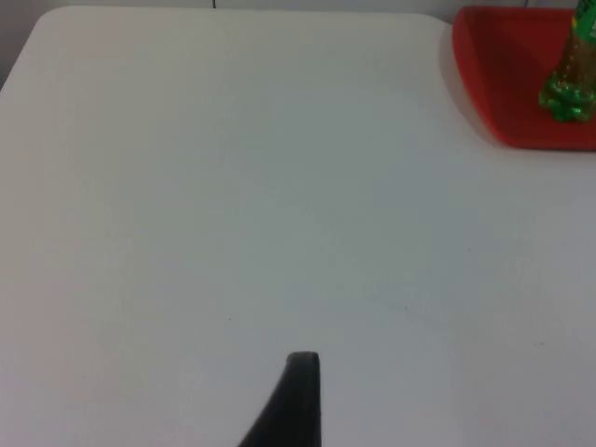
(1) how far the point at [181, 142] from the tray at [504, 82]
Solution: ~36.9cm
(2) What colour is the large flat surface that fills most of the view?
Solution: The large flat surface is a pale greyish white.
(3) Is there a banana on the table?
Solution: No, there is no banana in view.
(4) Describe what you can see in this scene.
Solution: A mostly bare, pale surface fills the view, with a red tray-like item partly visible in the top right corner. A shiny green and brownish object rests on the red item and is cut off by the edge of the photo. A dark gripper tip pokes in from the bottom.
